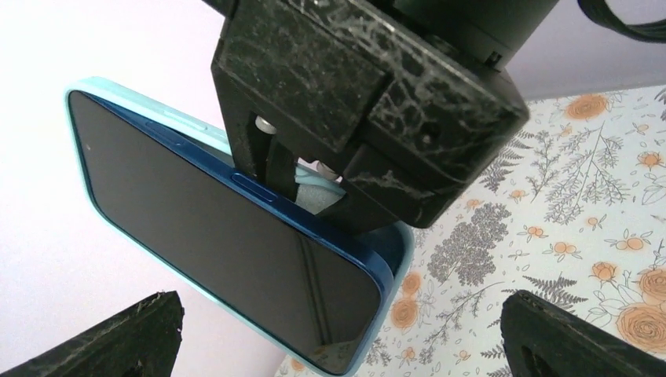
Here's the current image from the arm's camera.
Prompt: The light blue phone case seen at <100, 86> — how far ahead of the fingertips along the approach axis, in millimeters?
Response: 57mm.

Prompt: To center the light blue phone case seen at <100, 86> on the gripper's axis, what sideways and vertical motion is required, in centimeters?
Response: Left: 9.0cm / up: 5.2cm.

